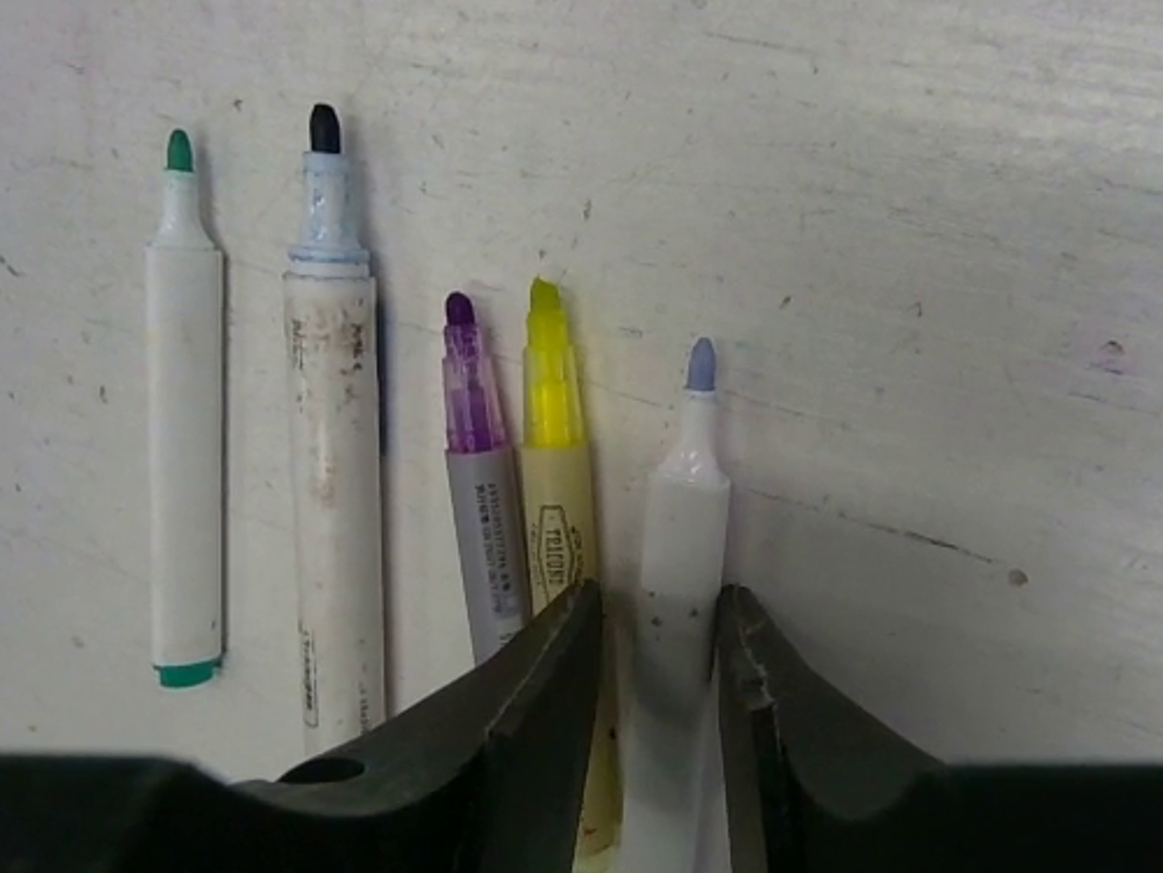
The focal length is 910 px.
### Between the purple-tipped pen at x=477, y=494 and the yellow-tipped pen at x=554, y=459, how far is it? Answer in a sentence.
It comes to 17mm.

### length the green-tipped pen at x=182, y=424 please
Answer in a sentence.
That's around 111mm.

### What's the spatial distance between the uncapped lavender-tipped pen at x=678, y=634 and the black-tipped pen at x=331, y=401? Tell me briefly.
roughly 70mm

